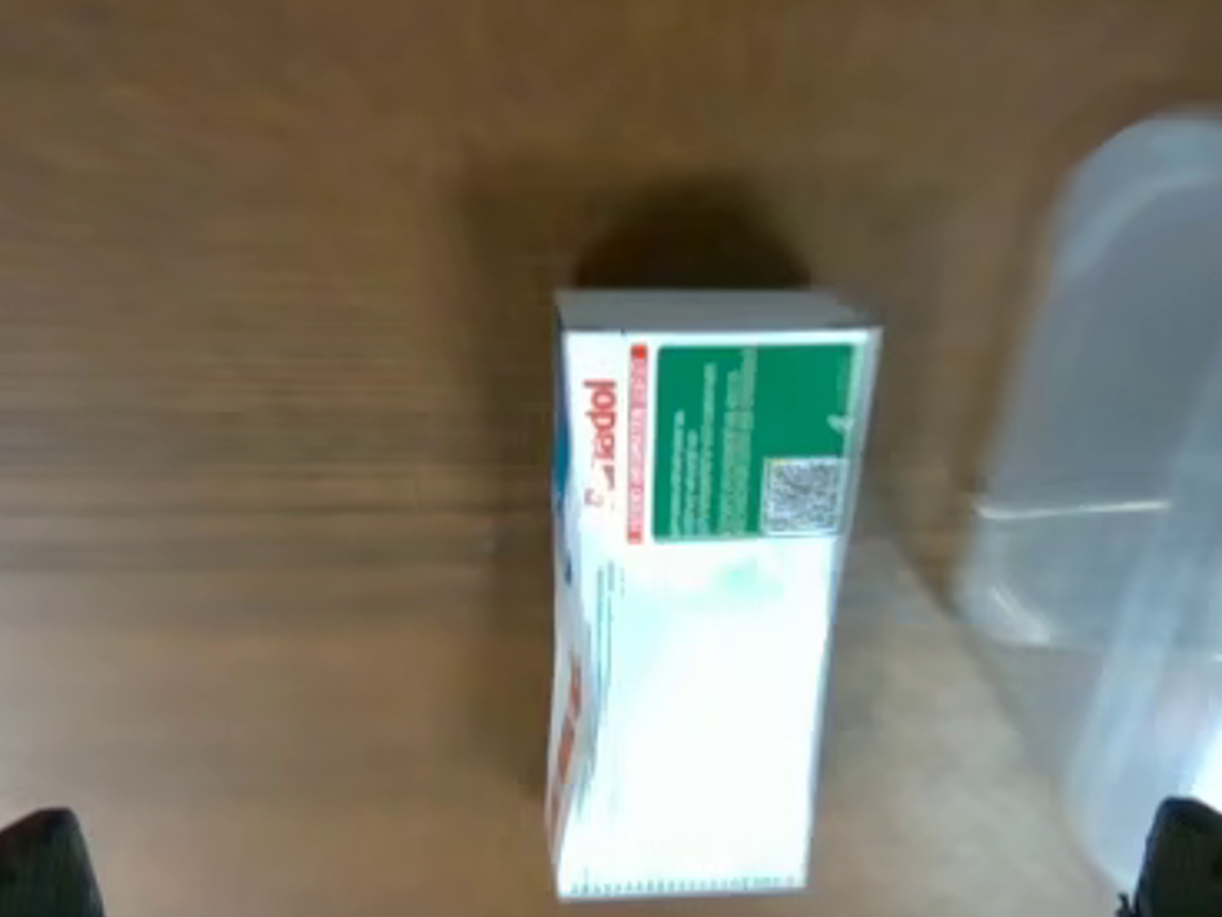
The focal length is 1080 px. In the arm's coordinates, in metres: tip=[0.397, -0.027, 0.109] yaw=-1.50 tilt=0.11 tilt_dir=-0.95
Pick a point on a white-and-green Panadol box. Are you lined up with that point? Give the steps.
White-and-green Panadol box: at (715, 380)
Where the gripper would land: (574, 477)
Offset right in the picture ≈ 0.022 m
Offset up in the picture ≈ 0.015 m
Picture right, in the arm's axes = (cos(yaw), sin(yaw)) = (cos(-1.50), sin(-1.50)) = (0.071, -0.997)
Picture up, in the arm's axes = (-sin(yaw), cos(yaw)) = (0.997, 0.071)
Move = offset right * picture right + offset up * picture up = 0.022 * (0.071, -0.997) + 0.015 * (0.997, 0.071) = (0.017, -0.021) m
Goal = tip + move = (0.397, -0.027) + (0.017, -0.021) = (0.414, -0.048) m
Length of the move = sqrt(0.017^2 + (-0.021)^2) = 0.027 m
Lined up (within 0.02 m)? 0.027 >= 0.02, so no
